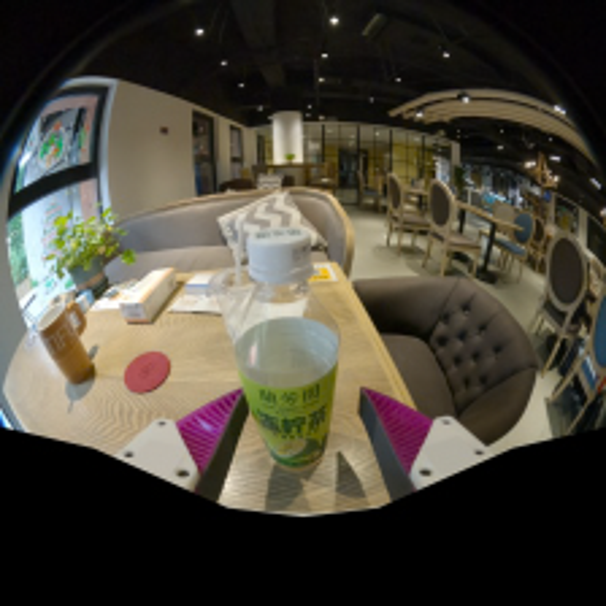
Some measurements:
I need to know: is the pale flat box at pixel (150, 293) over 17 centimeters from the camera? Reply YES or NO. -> YES
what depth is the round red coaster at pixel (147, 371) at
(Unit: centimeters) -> It's about 29.7 centimeters away.
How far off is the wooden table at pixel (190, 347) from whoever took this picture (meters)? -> 0.352 meters or so.
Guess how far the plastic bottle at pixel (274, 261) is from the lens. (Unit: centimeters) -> 9.1 centimeters or so.
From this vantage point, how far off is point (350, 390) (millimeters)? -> 282 millimeters.
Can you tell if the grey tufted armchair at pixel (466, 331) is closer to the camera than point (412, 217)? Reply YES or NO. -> YES
